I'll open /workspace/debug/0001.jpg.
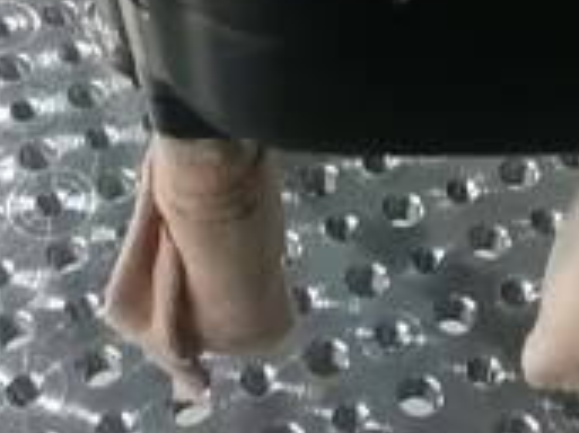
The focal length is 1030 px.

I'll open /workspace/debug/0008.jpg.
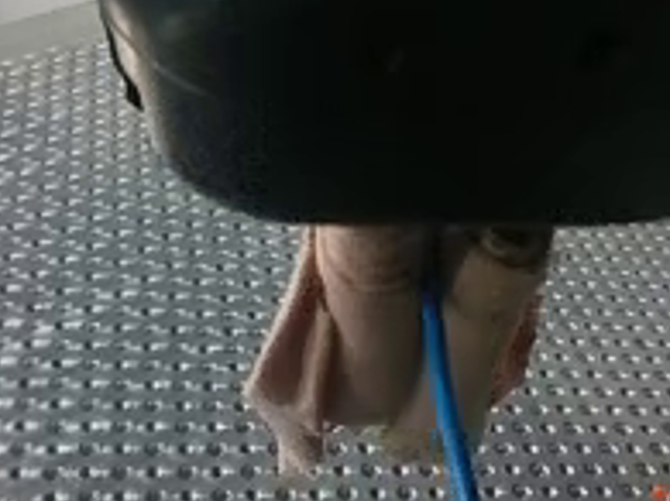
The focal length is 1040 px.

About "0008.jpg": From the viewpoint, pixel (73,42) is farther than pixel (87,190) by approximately 15.6 centimeters.
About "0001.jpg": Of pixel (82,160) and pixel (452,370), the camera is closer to pixel (452,370).
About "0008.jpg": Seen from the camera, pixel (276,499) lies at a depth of 45.6 centimeters.
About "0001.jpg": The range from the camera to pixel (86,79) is 25.0 centimeters.
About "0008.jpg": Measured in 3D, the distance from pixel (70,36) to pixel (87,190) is 21.2 centimeters.
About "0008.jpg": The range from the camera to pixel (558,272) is 65.0 centimeters.
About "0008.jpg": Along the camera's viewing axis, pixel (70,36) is 79.3 centimeters out.
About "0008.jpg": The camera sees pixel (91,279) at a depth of 55.8 centimeters.
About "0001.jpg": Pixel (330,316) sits 20.9 centimeters from the camera.
